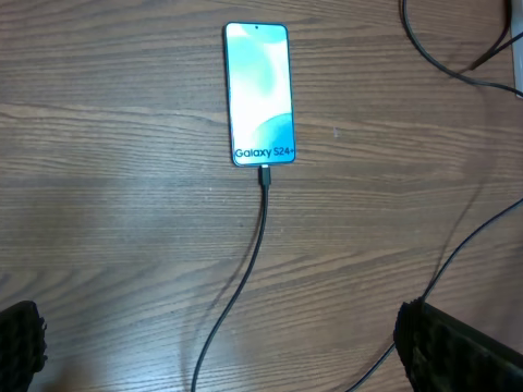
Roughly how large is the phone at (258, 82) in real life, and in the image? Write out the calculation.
True size ≈ 15.7 cm
Endpoints: (254, 22), (264, 164)
Size in the image = √((264 - 254)² + (164 - 22)²) = 142 px
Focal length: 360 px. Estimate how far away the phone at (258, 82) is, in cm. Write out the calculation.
Depth = focal length × true size / size in the image = 360 × 15.7 / 142 = 39.8 cm
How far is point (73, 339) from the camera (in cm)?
35.4
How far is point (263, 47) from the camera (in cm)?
39.4
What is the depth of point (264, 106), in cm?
39.6
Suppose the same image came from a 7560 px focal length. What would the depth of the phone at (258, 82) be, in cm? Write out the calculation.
Depth = focal length × true size / size in the image = 7560 × 15.7 / 142 = 835.9 cm
